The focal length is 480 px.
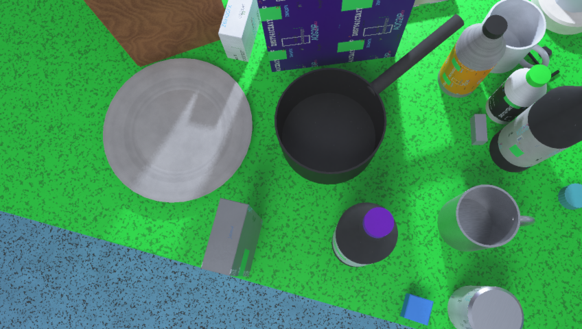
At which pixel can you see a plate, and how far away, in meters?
(177, 130), 0.838 meters

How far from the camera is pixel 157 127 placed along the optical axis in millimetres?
841

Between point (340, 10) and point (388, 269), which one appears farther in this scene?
point (388, 269)

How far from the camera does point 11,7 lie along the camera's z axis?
3.002 ft

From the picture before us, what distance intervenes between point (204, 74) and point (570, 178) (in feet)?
2.09

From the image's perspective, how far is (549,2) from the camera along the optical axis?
82.7 cm

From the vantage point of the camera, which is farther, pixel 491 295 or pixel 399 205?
pixel 399 205

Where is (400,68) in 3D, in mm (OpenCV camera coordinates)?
(167, -147, 739)

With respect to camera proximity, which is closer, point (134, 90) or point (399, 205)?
point (399, 205)

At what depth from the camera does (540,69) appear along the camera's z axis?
688mm

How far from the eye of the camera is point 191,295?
5.469ft

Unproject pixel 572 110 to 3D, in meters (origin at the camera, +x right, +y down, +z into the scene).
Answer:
(0.340, -0.065, 0.586)

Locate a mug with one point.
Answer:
(480, 218)

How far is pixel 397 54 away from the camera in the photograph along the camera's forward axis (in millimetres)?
856

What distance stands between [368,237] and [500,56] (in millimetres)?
372

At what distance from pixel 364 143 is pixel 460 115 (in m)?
0.17

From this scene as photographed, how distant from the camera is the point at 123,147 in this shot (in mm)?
829

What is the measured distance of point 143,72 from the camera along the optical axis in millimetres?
855

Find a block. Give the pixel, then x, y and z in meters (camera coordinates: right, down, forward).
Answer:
(478, 129), at (0.307, -0.057, 0.792)

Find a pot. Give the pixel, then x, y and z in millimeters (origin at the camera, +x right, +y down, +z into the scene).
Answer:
(341, 115), at (87, -84, 830)

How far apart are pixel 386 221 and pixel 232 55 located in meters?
0.49
